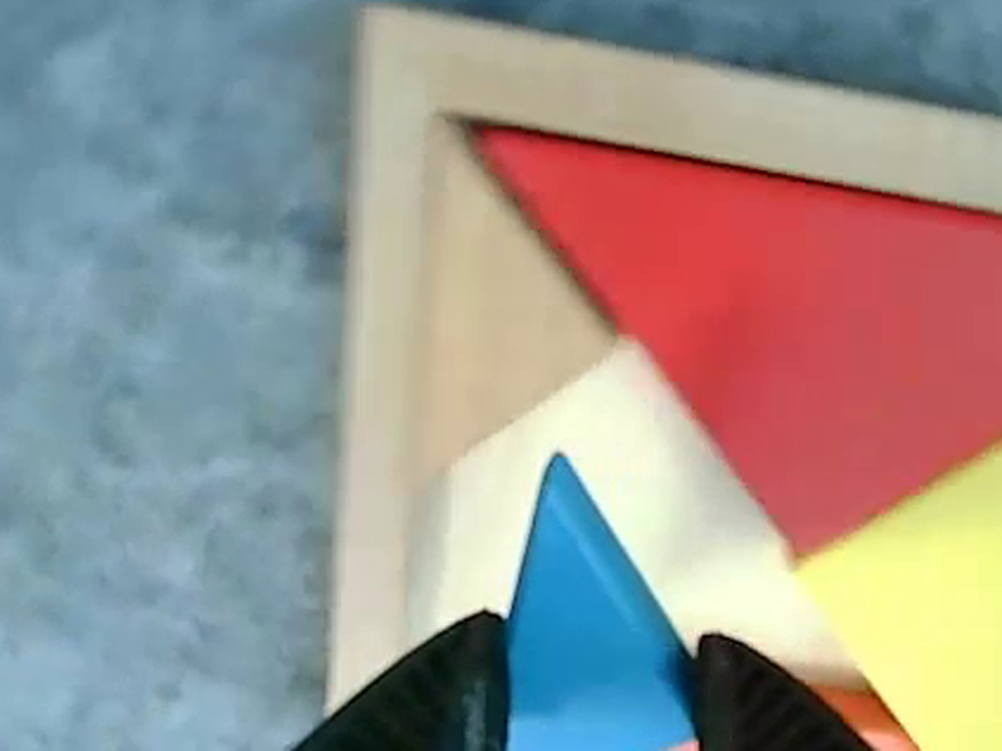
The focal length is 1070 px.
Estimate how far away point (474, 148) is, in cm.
12.6
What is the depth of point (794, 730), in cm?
10.5
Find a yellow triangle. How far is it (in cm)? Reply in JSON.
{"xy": [981, 605], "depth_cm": 15.1}
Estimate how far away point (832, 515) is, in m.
0.14
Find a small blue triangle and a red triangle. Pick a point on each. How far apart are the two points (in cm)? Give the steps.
Small blue triangle: pixel (593, 645), depth ≈ 12.0 cm
Red triangle: pixel (856, 337), depth ≈ 13.4 cm
Difference in the image plane ≈ 4.9 cm
Depth difference = 13.4 - 12.0 = 1.4 cm
Total distance = √(difference in the image plane² + depth difference²) = √(4.9² + 1.4²) = 5.1 cm
